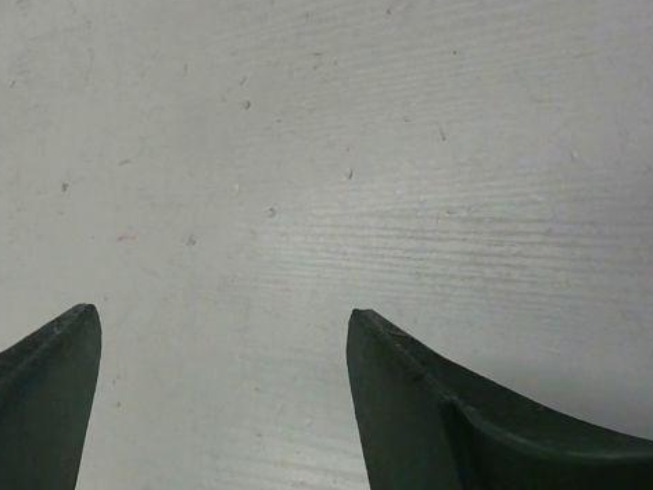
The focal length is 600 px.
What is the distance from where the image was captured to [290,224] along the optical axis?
258 mm

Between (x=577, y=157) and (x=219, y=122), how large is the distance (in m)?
0.150

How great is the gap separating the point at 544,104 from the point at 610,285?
0.066m

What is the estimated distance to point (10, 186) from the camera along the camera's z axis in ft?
1.093

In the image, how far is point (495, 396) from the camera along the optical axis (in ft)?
0.309

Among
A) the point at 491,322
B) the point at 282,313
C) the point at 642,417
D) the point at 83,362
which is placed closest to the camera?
the point at 83,362

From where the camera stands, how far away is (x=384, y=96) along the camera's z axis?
0.817ft

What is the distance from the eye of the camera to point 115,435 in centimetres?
28.1

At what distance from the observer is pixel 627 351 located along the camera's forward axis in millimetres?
207

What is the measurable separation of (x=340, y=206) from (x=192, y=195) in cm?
7.6

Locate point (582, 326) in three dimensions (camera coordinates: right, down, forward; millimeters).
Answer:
(83, 27, 212)

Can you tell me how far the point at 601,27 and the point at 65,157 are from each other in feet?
0.845

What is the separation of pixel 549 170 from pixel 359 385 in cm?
12.3

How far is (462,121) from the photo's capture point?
23.6 cm

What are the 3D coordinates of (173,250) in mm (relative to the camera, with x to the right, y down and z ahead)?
(-73, 3, 281)

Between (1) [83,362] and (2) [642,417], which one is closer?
(1) [83,362]

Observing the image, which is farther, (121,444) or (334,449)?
(121,444)

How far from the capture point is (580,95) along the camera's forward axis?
221 millimetres

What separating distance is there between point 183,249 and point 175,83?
0.084m

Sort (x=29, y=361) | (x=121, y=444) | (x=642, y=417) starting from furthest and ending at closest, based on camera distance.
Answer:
(x=121, y=444)
(x=642, y=417)
(x=29, y=361)

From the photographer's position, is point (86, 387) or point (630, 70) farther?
point (630, 70)

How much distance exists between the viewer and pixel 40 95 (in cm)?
33.2

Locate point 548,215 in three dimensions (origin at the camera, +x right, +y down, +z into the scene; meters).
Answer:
(0.075, -0.010, 0.221)
